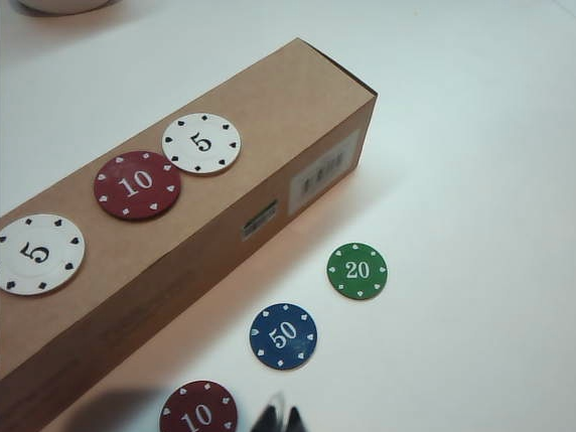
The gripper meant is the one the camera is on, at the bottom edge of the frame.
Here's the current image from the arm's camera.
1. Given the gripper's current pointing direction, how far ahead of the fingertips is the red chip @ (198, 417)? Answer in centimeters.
Estimated 9.7 cm.
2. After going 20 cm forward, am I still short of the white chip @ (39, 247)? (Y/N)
N
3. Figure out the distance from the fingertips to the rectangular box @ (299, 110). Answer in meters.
Approximately 0.194 m.
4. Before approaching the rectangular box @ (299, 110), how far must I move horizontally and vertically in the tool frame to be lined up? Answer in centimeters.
It's 0.7 cm left and 2.1 cm up.
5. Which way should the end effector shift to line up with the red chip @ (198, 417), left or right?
Should be left.
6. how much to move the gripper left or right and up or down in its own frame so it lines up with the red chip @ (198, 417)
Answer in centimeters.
Move the gripper 5.6 cm left and 11.2 cm down.
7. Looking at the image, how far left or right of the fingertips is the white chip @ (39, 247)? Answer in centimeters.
About 11.3 cm left, I think.
